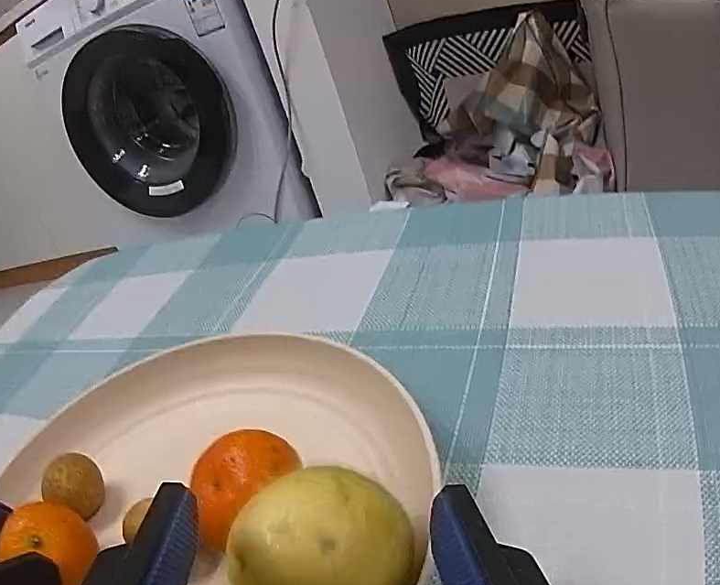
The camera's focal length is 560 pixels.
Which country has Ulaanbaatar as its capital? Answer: Mongolia
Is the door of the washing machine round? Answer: Yes, the washing machine has a round door.
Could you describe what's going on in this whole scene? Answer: A gripper is reaching over a pale dish of fruit on a table covered with a checked cloth. The fruit includes a large yellow-green one, a couple of orange ones and some small brown ones. Behind the table are a front-loading washing machine and a heap of fabric.
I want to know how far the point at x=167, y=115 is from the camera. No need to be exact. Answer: 142 centimeters
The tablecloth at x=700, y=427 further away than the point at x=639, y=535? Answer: yes
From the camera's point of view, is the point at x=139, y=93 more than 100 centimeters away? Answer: yes
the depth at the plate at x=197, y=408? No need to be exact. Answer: 24 centimeters
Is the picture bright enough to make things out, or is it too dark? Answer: Bright enough to see clearly
